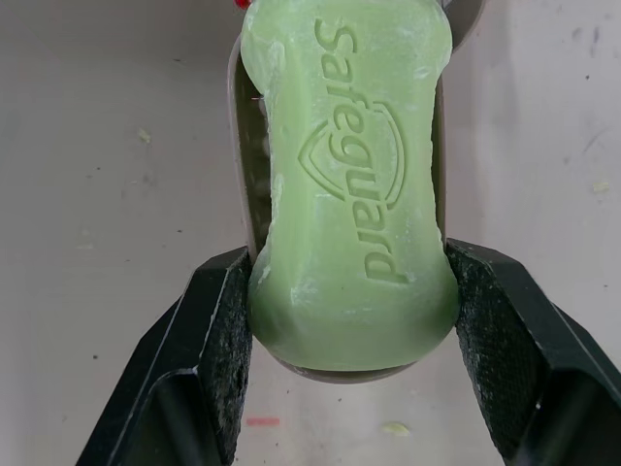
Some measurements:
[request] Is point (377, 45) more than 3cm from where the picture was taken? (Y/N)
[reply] Y
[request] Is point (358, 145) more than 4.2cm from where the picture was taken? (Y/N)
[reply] Y
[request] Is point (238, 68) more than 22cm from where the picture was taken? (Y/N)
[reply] N
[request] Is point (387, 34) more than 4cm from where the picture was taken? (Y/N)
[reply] Y
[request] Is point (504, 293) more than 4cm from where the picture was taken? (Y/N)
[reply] Y
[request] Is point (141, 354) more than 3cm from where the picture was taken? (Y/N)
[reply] Y
